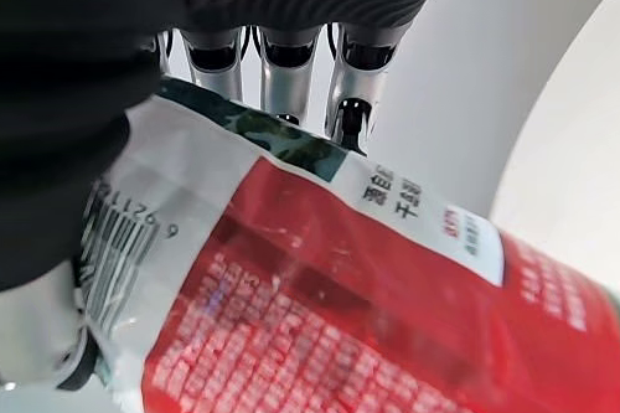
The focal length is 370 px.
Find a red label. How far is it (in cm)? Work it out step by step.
Pixel: (368, 340)
Edge pixels: (177, 299), (608, 299)
Apparent size = 608 - 177 = 431 px
Actual size: about 8.5 cm
Depth = focal length * actual size / apparent size = 370 * 8.5 / 431 = 7.3 cm
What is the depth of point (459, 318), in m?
0.067
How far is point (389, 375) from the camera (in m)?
0.065
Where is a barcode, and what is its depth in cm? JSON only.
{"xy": [119, 235], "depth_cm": 7.4}
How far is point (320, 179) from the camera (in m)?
0.084
